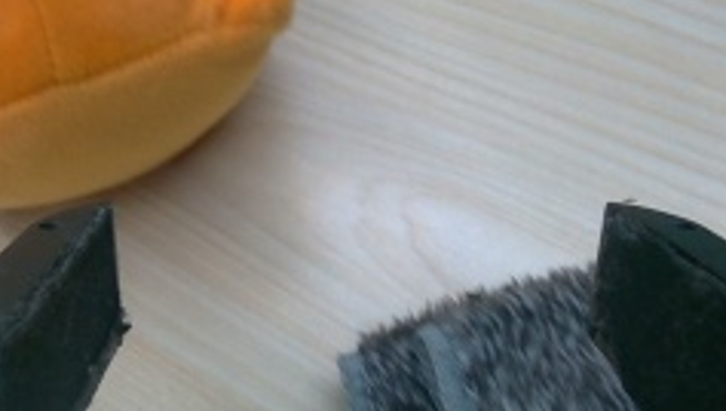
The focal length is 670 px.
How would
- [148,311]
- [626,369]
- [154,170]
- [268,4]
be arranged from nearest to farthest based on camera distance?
[626,369]
[268,4]
[148,311]
[154,170]

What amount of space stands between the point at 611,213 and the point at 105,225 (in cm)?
7.0

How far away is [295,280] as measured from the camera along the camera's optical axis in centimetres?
17.8

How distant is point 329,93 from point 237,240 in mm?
59

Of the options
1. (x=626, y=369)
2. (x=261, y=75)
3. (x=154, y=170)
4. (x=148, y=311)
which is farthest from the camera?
(x=261, y=75)

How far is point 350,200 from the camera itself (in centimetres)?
19.2

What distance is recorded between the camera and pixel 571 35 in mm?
227

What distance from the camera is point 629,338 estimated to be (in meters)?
0.092

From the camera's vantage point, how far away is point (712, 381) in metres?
0.077

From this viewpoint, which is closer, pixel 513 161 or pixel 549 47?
pixel 513 161

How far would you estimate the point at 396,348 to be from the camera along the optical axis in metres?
0.153

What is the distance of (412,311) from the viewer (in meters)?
0.175

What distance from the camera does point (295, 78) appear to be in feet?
0.707

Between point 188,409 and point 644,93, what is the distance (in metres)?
0.164

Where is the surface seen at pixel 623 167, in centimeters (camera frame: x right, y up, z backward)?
(7.5, 1.1, -20.0)

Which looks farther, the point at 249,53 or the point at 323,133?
the point at 323,133

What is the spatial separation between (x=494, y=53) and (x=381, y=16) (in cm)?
4.1

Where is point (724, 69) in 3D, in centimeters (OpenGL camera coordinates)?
(11.4, 4.3, -22.1)

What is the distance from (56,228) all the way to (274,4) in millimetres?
79

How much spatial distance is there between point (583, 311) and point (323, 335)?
6.2 centimetres

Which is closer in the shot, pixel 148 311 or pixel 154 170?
pixel 148 311

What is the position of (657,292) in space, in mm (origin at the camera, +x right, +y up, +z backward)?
(36, -11, -86)

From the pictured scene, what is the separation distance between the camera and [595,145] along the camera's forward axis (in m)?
0.204
